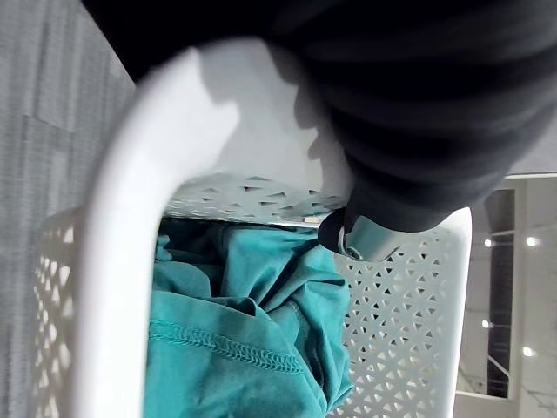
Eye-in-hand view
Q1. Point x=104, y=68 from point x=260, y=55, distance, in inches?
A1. 36.6 inches

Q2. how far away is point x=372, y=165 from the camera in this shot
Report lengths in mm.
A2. 70 millimeters

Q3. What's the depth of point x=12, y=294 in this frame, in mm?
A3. 530 millimeters

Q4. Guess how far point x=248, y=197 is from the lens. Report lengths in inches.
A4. 3.6 inches

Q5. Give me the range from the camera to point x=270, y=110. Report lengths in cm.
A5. 6.3 centimeters

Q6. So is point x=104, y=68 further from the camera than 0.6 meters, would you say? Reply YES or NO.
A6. YES

